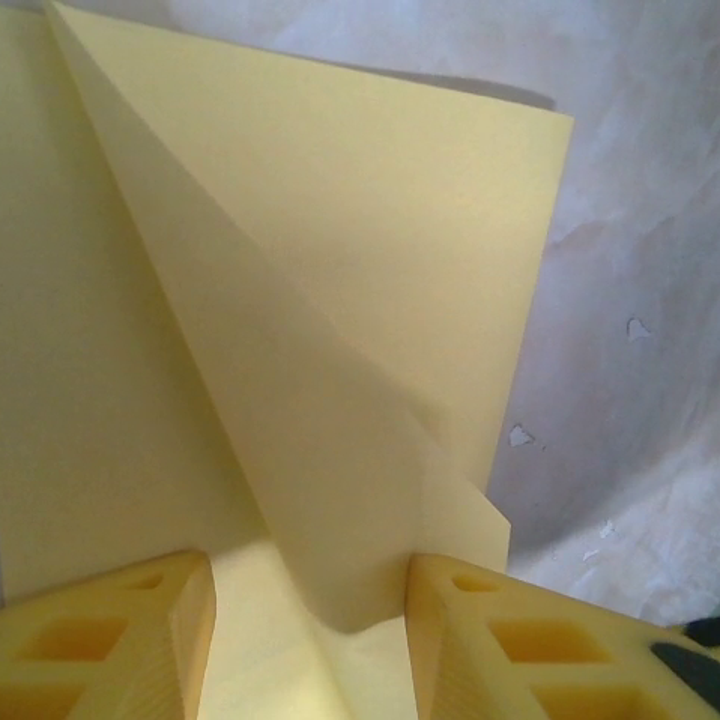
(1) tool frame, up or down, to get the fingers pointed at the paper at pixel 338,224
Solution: up
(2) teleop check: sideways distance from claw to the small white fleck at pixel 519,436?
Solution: right 5.1 centimetres
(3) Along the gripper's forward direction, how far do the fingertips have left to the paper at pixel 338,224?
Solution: roughly 1.7 centimetres
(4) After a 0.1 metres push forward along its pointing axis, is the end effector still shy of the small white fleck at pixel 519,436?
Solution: no
